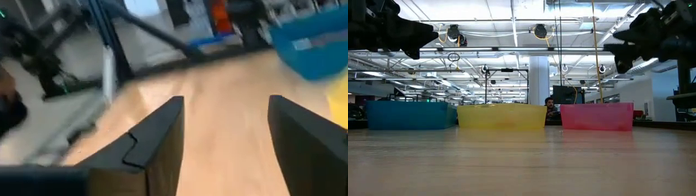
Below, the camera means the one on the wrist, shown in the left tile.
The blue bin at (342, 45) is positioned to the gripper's right.
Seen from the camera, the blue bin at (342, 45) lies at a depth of forty-eight centimetres.
